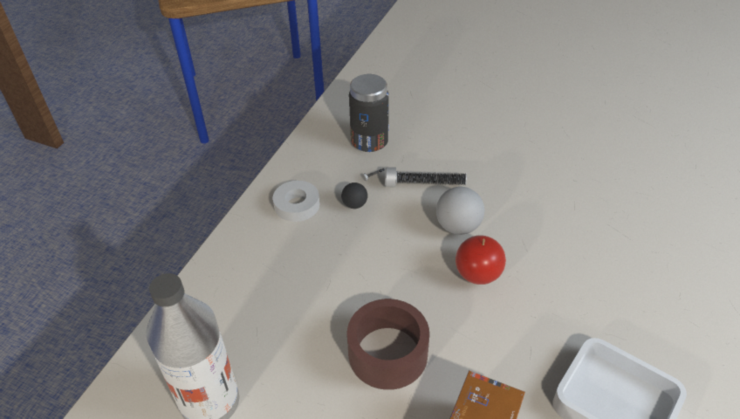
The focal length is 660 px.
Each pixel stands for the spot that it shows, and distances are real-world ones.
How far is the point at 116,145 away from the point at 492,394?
1695 mm

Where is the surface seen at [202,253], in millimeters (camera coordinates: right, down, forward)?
(-238, 63, 937)

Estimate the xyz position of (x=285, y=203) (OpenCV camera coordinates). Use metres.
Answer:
(-0.125, -0.008, 0.977)

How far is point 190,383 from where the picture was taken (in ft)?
2.232

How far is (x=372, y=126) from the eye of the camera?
103.9 cm

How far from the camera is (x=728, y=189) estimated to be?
101.2 cm

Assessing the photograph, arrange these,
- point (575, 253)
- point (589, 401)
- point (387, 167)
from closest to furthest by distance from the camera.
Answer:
point (589, 401) → point (575, 253) → point (387, 167)

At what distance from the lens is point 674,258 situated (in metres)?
0.918

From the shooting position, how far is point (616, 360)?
79.3 centimetres

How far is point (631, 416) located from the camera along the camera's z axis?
29.61 inches

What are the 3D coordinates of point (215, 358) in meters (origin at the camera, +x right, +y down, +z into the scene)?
(-0.160, 0.154, 0.681)

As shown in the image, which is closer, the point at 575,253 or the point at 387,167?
the point at 575,253

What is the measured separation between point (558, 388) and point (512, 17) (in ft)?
2.886

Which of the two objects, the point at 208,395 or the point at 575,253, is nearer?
the point at 208,395

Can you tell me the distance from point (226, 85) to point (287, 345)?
1616mm

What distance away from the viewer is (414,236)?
3.127 ft

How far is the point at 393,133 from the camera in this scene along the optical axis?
3.665 feet

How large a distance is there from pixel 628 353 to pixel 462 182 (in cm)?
35.3

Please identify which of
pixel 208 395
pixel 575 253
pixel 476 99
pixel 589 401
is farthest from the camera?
pixel 476 99

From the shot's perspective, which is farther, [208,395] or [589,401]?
[589,401]

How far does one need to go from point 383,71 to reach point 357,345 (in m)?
0.638

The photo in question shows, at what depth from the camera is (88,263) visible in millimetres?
1725

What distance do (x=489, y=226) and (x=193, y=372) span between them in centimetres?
48.4
